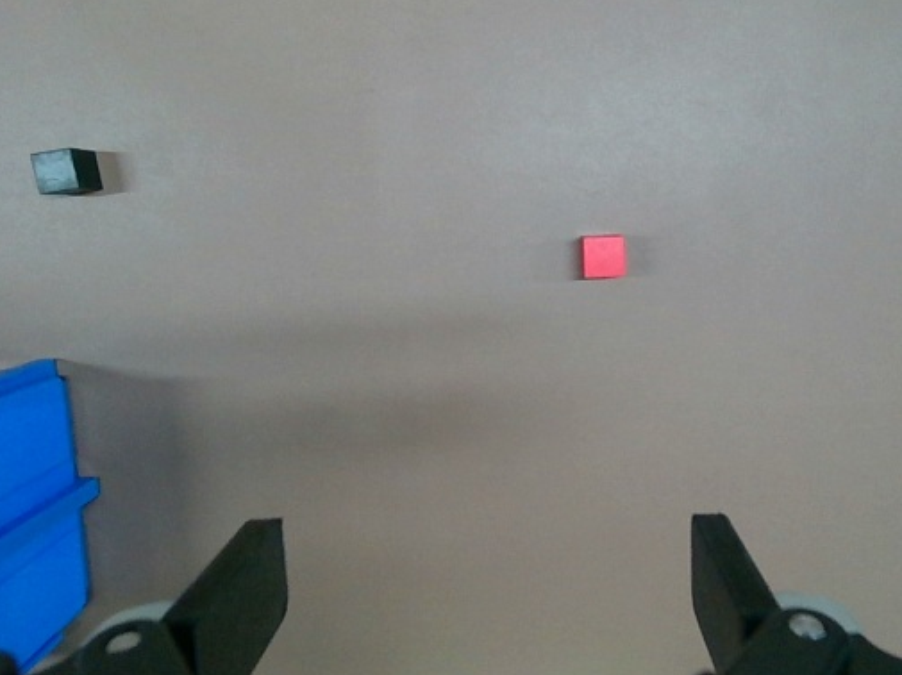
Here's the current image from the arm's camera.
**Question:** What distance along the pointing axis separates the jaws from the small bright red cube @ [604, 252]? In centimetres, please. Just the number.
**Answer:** 44.1

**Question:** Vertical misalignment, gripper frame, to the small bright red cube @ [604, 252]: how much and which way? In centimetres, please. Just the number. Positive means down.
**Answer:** -3.1

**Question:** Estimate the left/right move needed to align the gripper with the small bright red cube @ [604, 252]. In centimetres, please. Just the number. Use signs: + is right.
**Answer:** +7.5

